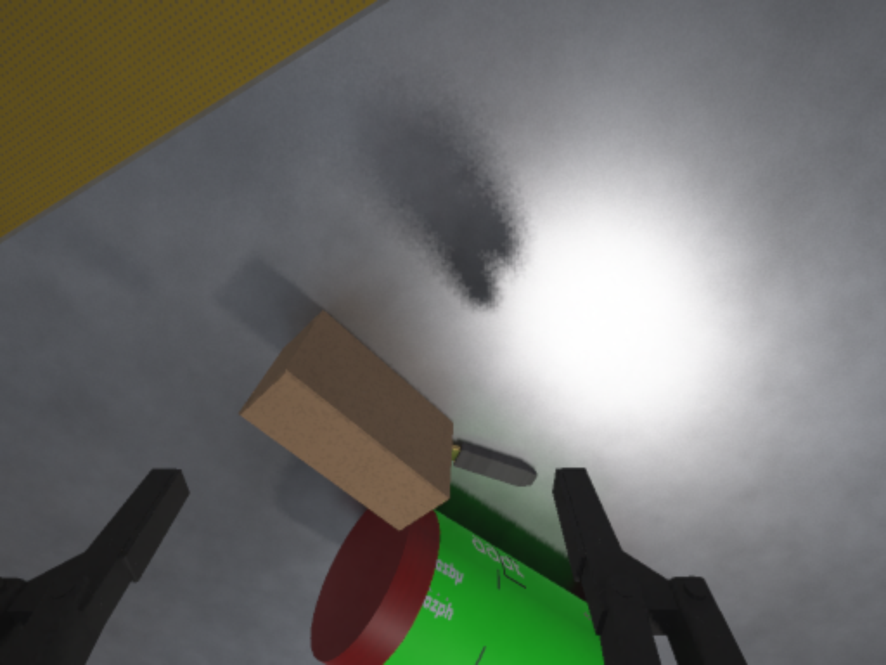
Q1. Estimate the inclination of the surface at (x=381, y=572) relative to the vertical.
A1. 0 deg

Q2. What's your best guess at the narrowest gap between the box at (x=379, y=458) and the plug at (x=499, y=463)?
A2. 5 mm

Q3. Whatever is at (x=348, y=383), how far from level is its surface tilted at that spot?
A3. 90 deg

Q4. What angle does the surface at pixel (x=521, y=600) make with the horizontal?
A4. 84 deg

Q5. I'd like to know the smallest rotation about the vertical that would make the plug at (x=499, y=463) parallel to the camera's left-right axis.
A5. 20 deg

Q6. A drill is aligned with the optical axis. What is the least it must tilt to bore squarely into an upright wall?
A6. 61 deg

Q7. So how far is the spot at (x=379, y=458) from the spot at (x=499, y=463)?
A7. 68 mm

